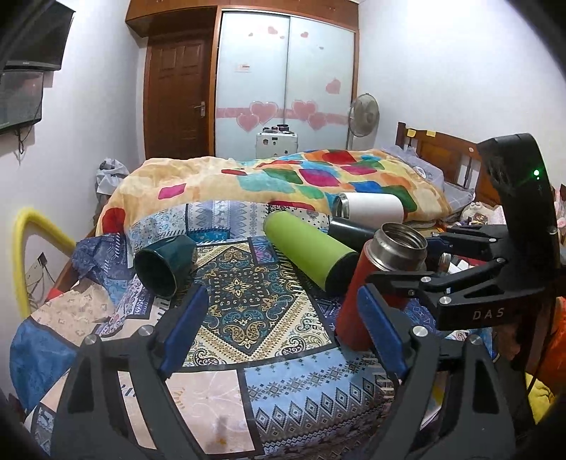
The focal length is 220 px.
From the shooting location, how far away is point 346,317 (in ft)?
0.61

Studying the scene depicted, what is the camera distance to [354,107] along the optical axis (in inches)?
62.71

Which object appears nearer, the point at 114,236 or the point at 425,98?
the point at 114,236

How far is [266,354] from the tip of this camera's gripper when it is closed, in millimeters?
112

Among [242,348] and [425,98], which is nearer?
[242,348]

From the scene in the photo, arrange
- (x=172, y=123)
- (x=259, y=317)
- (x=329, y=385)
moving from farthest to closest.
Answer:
1. (x=172, y=123)
2. (x=259, y=317)
3. (x=329, y=385)

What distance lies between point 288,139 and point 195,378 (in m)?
1.83

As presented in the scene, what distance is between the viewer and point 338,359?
186 millimetres

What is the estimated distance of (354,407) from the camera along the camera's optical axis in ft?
0.45

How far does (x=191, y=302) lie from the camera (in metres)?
0.10

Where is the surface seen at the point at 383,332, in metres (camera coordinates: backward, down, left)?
(-0.081, 0.046, -0.044)

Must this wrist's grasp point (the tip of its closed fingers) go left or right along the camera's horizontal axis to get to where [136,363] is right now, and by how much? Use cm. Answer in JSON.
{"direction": "left", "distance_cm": 5.1}

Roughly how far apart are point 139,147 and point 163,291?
2.74 metres

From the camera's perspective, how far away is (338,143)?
2.25m

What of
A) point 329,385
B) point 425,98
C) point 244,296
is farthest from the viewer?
point 425,98

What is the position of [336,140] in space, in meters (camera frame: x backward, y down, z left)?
(-2.224, -0.970, -0.580)

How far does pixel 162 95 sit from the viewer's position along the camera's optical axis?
1958 mm

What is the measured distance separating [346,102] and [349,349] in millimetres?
2466

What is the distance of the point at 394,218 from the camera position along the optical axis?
1.280ft

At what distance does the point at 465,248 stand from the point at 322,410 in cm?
18.6

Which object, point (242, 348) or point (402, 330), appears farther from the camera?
point (242, 348)

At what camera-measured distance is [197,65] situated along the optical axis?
6.239 feet

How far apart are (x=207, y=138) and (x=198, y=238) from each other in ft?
5.61

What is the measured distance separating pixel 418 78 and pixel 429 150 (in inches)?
24.64

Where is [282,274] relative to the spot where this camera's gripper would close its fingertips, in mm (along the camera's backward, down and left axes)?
(-182, 33, 2)

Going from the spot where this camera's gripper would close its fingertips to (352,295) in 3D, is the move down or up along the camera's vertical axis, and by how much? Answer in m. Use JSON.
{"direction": "down", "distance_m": 0.023}

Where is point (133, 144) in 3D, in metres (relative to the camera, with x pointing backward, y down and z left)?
(-1.977, -0.979, 1.768)
